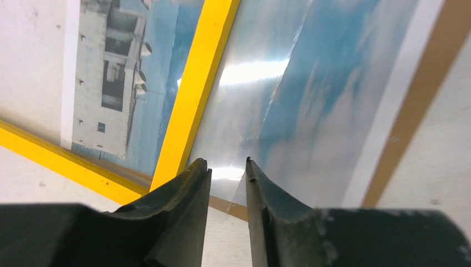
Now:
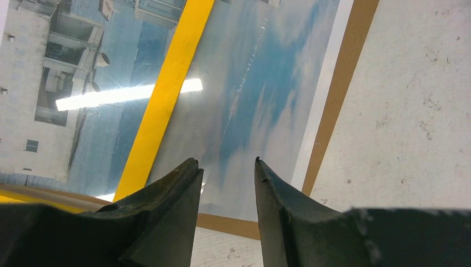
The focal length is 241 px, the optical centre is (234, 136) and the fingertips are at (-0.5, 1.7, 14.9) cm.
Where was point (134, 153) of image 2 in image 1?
[167, 139]
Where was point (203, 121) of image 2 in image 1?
[240, 108]
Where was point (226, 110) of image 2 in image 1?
[265, 96]
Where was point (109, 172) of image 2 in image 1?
[156, 153]
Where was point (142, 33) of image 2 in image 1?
[178, 18]
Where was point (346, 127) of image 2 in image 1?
[442, 121]
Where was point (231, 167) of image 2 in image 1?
[273, 156]
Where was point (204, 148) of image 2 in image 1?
[242, 137]
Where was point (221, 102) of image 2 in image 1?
[260, 87]
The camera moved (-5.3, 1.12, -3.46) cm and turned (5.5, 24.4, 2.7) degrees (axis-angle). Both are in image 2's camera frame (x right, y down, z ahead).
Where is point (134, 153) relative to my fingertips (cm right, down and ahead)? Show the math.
Match in image 1: (167, 139)
Lens distortion: small
With the camera's turn undone = (167, 139) rotated by (-5.5, -24.4, -2.7) degrees = (32, 173)
Disparity in x = 32 - 134 = -102 px
Pixels from centre = 32 - 234 = -202 px
Depth = (focal length * move right - pixels from centre * move ahead) / disparity = (241 * (-5.3) - (-202) * (-3.46)) / (-102) = (-1277.3 - 698.92) / (-102) = -1976.22 / (-102) = 19.4 cm
Right of the camera = (x - centre x) * depth / focal length = (134 - 234) * 19.4 / 241 = -8.0 cm
Down from the camera = (y - centre y) * depth / focal length = (153 - 136) * 19.4 / 241 = 1.4 cm
Offset = (right, down, depth) - fingertips = (-8.0, 1.4, 19.4) - (-0.5, 1.7, 14.9) = (-7.5, -0.3, 4.5) cm
Between the fingers? no
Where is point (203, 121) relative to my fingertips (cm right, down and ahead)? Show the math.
Match in image 1: (240, 108)
Lens distortion: small
With the camera's turn undone = (240, 108) rotated by (-5.5, -24.4, -2.7) degrees = (131, 133)
Disparity in x = 131 - 203 = -72 px
Pixels from centre = 131 - 234 = -103 px
Depth = (focal length * move right - pixels from centre * move ahead) / disparity = (241 * (-5.3) - (-103) * (-3.46)) / (-72) = (-1277.3 - 356.38) / (-72) = -1633.68 / (-72) = 22.7 cm
Right of the camera = (x - centre x) * depth / focal length = (203 - 234) * 22.7 / 241 = -2.9 cm
Down from the camera = (y - centre y) * depth / focal length = (121 - 136) * 22.7 / 241 = -1.4 cm
Offset = (right, down, depth) - fingertips = (-2.9, -1.4, 22.7) - (-0.5, 1.7, 14.9) = (-2.4, -3.1, 7.8) cm
Between the fingers? no
